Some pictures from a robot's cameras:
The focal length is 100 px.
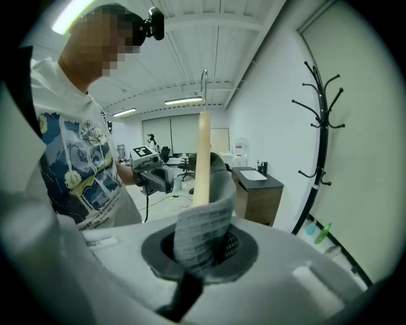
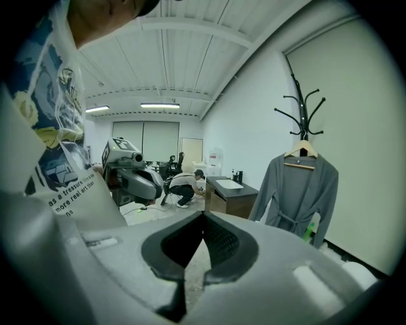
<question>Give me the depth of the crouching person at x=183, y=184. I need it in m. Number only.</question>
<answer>1.79</answer>
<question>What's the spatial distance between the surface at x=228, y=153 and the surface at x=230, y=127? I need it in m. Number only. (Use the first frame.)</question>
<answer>1.39</answer>
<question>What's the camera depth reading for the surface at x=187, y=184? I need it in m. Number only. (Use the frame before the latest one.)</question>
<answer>2.68</answer>
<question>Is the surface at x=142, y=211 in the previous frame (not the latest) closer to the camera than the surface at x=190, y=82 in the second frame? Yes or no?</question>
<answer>Yes.</answer>
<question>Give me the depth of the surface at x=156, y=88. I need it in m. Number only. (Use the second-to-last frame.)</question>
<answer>2.30</answer>
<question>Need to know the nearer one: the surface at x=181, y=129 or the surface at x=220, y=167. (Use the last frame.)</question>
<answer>surface at x=220, y=167</answer>
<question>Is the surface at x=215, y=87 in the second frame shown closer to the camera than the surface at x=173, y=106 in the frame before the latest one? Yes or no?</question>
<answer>Yes.</answer>
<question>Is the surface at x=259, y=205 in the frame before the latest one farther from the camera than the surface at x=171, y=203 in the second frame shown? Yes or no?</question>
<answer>No.</answer>
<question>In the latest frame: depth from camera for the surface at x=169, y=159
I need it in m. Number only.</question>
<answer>4.51</answer>
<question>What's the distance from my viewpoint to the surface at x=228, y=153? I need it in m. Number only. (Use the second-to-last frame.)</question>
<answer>3.14</answer>
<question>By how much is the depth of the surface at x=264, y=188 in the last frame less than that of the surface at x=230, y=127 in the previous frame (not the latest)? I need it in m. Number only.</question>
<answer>3.23</answer>
